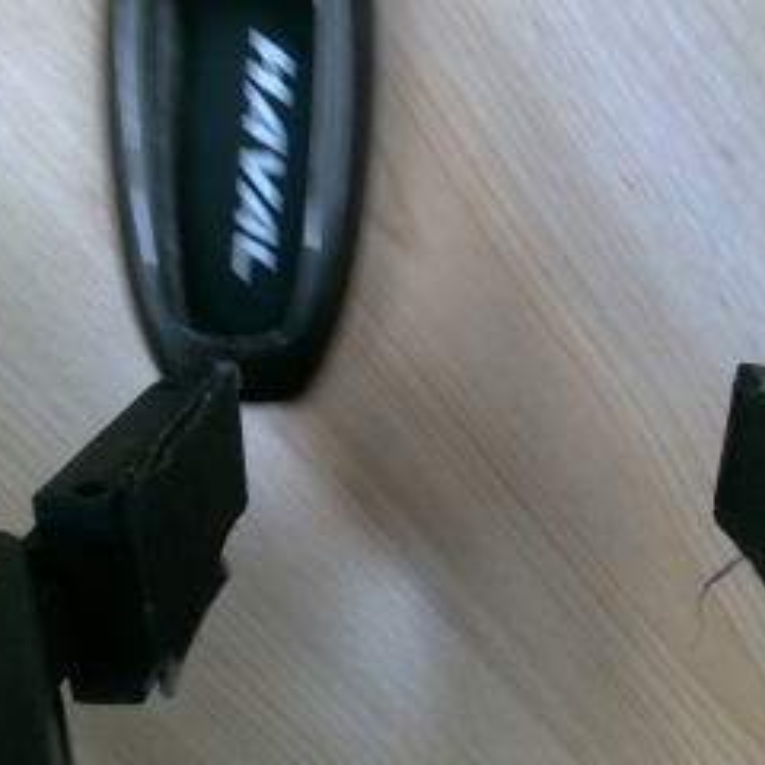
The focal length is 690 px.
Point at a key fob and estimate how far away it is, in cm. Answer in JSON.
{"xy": [240, 71], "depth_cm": 10.6}
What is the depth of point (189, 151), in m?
0.109
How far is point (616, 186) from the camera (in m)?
0.128
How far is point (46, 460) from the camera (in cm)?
13.5
